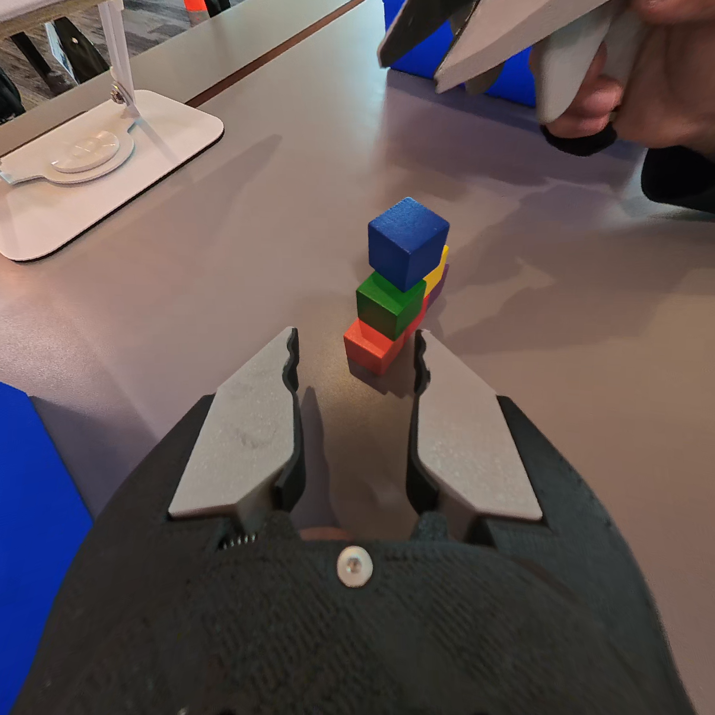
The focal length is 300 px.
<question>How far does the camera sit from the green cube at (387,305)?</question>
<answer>13.8 centimetres</answer>
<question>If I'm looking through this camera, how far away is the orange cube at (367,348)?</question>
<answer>15.9 centimetres</answer>
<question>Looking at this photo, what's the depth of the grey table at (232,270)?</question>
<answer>22.2 centimetres</answer>
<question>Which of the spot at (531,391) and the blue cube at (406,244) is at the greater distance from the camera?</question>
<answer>the spot at (531,391)</answer>
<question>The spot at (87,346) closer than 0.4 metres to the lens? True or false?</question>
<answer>true</answer>
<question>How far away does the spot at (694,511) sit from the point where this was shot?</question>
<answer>13.9 centimetres</answer>
